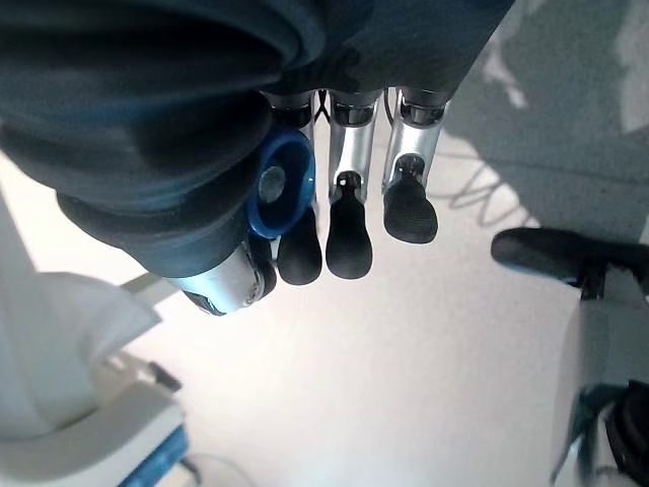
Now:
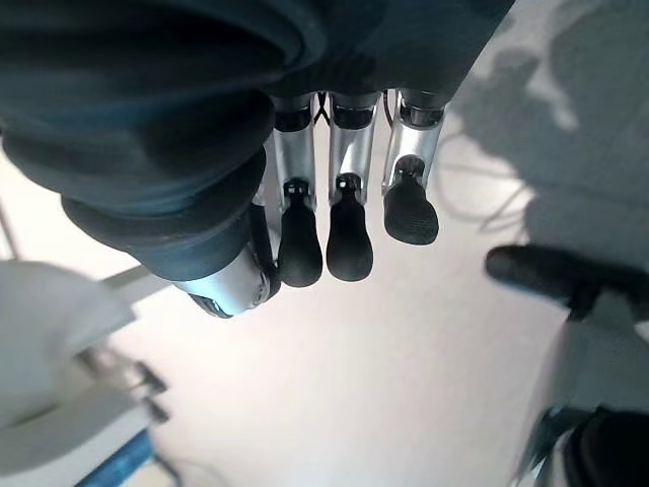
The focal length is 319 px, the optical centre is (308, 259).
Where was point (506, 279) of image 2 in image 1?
[513, 263]
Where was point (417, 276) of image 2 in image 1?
[424, 265]
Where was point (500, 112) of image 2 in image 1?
[500, 100]
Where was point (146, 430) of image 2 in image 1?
[182, 426]
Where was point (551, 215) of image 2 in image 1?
[554, 198]
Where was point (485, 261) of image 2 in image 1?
[490, 246]
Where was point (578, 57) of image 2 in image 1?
[575, 42]
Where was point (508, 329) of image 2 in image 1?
[516, 311]
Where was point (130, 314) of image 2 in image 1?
[154, 316]
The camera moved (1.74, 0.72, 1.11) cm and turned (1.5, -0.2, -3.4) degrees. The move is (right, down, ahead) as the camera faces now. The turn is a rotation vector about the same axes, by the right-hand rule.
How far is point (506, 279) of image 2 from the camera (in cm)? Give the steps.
Same point in image 1: (513, 263)
Lens distortion: small
Without the rotation = (513, 263) rotated by (-1.5, 0.2, 3.4) degrees = (514, 284)
Shift in x = 514 − 506 = 8 px, too small to triangulate
Depth ≈ 49.1 cm
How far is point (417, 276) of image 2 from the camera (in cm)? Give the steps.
Same point in image 1: (424, 265)
Lens distortion: small
Without the rotation = (424, 265) rotated by (-1.5, 0.2, 3.4) degrees = (425, 280)
Shift in x = 425 − 417 = 8 px, too small to triangulate
Depth ≈ 55.2 cm
